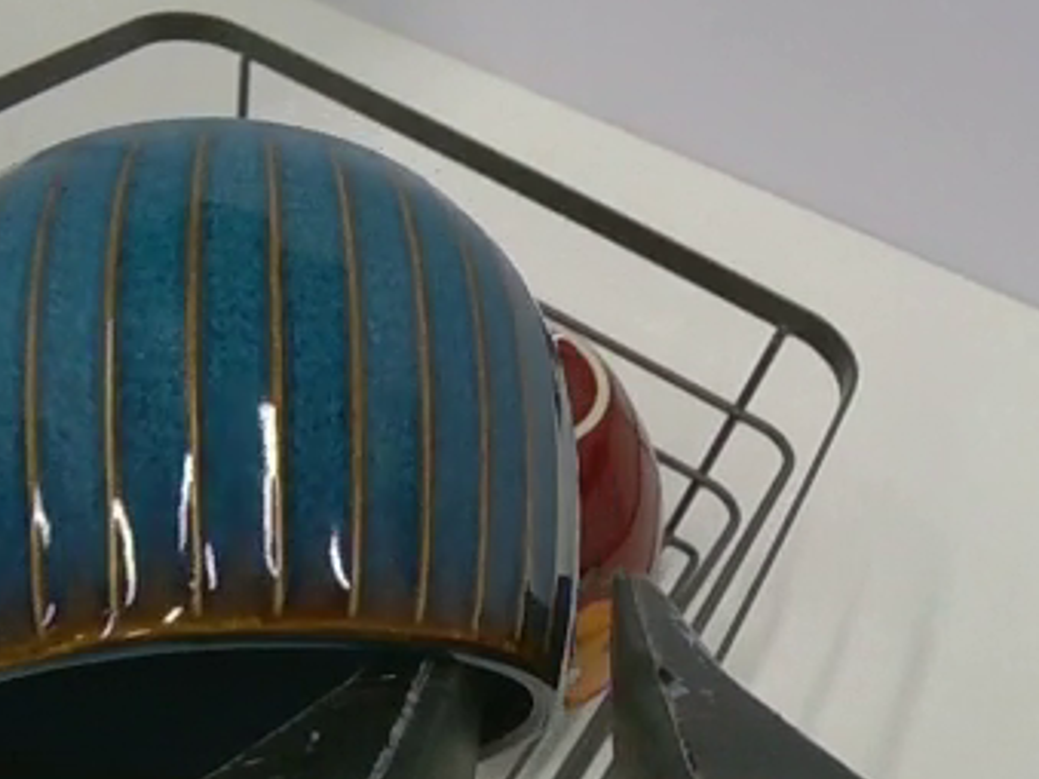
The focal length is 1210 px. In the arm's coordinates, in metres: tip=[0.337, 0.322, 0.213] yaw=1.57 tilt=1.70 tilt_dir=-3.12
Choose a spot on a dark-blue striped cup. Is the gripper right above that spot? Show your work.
Dark-blue striped cup: pixel (197, 418)
Going straight down, the gripper lands at: (546, 605)
Offset right in the picture: about -0.039 m
Offset up in the picture: about -0.015 m, ignoring height (the point only appears above the landing spot because of the viewpoint)
Picture right, in the arm's axes = (cos(yaw), sin(yaw)) = (cos(1.57), sin(1.57)) = (0.001, 1.000)
Picture up, in the arm's axes = (-sin(yaw), cos(yaw)) = (-1.000, 0.001)
Move = offset right * picture right + offset up * picture up = -0.039 * (0.001, 1.000) + (-0.015) * (-1.000, 0.001) = (0.015, -0.039) m
Goal = tip + move = (0.337, 0.322) + (0.015, -0.039) = (0.352, 0.283) m
Distance to move = sqrt(0.015^2 + (-0.039)^2) = 0.042 m
Lined up (within 0.02 m)? 0.042 >= 0.02, so no
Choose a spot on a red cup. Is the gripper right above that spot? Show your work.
Red cup: pixel (620, 486)
Going straight down, the gripper lands at: (546, 605)
Offset right in the picture: about 0.037 m
Offset up in the picture: about 0.125 m
Picture right, in the arm's axes = (cos(yaw), sin(yaw)) = (cos(1.57), sin(1.57)) = (0.001, 1.000)
Picture up, in the arm's axes = (-sin(yaw), cos(yaw)) = (-1.000, 0.001)
Move = offset right * picture right + offset up * picture up = 0.037 * (0.001, 1.000) + 0.125 * (-1.000, 0.001) = (-0.125, 0.037) m
Goal = tip + move = (0.337, 0.322) + (-0.125, 0.037) = (0.212, 0.359) m
Distance to move = sqrt((-0.125)^2 + 0.037^2) = 0.130 m
Lined up (within 0.02 m)? 0.130 >= 0.02, so no
